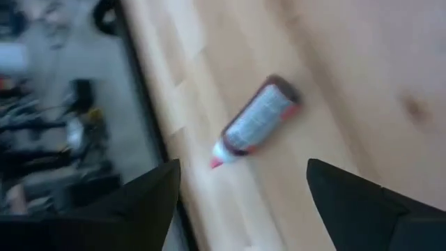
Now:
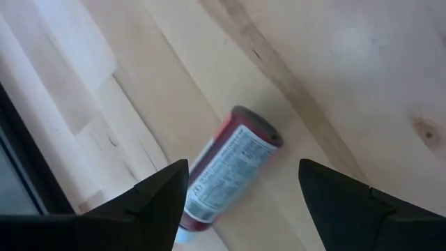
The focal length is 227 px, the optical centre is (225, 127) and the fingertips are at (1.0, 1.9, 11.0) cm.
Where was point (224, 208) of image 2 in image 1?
[253, 141]
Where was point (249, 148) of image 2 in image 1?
[273, 100]
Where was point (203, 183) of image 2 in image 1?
[242, 121]
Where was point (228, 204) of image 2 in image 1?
[257, 140]
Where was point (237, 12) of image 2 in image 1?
[287, 10]
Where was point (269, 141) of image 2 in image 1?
[289, 98]
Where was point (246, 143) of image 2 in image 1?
[271, 97]
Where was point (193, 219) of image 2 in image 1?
[233, 147]
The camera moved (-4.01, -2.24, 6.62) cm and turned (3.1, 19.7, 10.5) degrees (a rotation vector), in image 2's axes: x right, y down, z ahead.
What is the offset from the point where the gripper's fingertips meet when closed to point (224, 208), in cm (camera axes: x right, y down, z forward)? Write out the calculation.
Same point in image 1: (253, 141)
Lens distortion: small
With the camera's turn undone = (253, 141) rotated by (-3.1, -19.7, -10.5) degrees = (178, 156)
Disparity in y = 156 − 208 = -52 px
Pixels from centre = 156 − 127 = 29 px
Depth = (focal length × move down − pixels from centre × move ahead) ÷ disparity = (227 × (-2.24) − 29 × 6.62) ÷ (-52) = (-508.48 − 191.98) ÷ (-52) = -700.46 ÷ (-52) = 13.5 cm
Right of the camera = (x − centre x) × depth ÷ focal length = (224 − 225) × 13.5 ÷ 227 = -0.1 cm
Down from the camera = (y − centre y) × depth ÷ focal length = (208 − 127) × 13.5 ÷ 227 = 4.8 cm
Offset = (right, down, depth) − fingertips = (-0.1, 4.8, 13.5) − (1.0, 1.9, 11.0) = (-1.1, 2.9, 2.5) cm
Would closing now pinch that exact spot? no
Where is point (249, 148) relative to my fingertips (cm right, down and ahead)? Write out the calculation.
Same point in image 1: (273, 100)
Lens distortion: small
With the camera's turn undone = (273, 100) rotated by (-3.1, -19.7, -10.5) degrees = (190, 112)
Disparity in x = 190 − 249 = -59 px
Pixels from centre = 190 − 225 = -35 px
Depth = (focal length × move right − pixels from centre × move ahead) ÷ disparity = (227 × (-4.01) − (-35) × 6.62) ÷ (-59) = (-910.27 − (-231.7)) ÷ (-59) = -678.57 ÷ (-59) = 11.5 cm
Right of the camera = (x − centre x) × depth ÷ focal length = (249 − 225) × 11.5 ÷ 227 = 1.2 cm
Down from the camera = (y − centre y) × depth ÷ focal length = (148 − 127) × 11.5 ÷ 227 = 1.1 cm
Offset = (right, down, depth) − fingertips = (1.2, 1.1, 11.5) − (1.0, 1.9, 11.0) = (0.2, -0.8, 0.5) cm
Would closing now pinch that exact spot? maybe
